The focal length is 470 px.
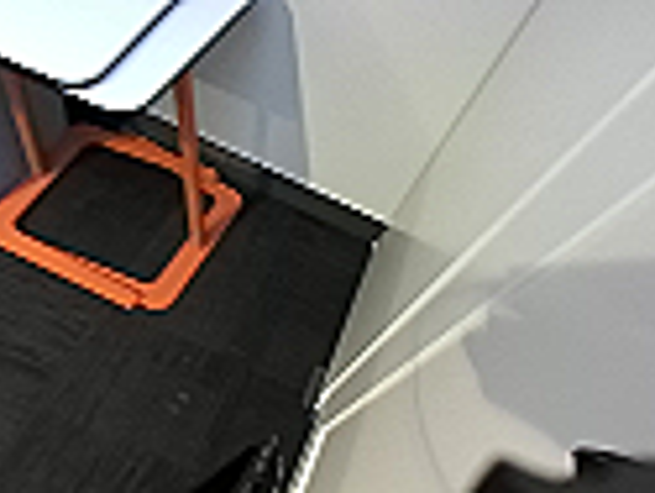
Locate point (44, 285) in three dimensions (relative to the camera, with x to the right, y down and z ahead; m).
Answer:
(-0.645, 0.090, 1.082)

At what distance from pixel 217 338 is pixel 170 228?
32.6cm

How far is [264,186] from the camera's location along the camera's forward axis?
1.39m

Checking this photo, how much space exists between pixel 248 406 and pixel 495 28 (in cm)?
93.1

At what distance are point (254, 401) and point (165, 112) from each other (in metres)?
0.82

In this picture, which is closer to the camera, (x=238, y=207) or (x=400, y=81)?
(x=400, y=81)

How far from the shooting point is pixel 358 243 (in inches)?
55.39

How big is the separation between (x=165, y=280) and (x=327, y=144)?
52.9cm

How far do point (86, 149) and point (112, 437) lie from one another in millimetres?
768

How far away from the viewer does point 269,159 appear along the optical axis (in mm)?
1319

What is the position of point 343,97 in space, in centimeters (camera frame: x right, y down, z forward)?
(3.7, -34.5, 109.3)

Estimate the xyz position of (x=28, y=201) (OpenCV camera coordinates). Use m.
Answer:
(-0.731, -0.109, 1.169)

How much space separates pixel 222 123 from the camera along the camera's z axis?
4.197 ft

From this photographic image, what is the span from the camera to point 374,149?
117.3cm

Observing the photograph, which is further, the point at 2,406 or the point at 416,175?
the point at 416,175

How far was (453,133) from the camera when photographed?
103.9 centimetres

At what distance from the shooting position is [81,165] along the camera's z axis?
126.7 cm

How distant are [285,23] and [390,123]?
0.31m

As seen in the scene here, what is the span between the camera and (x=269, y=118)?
1211 millimetres

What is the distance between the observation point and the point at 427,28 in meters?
0.92
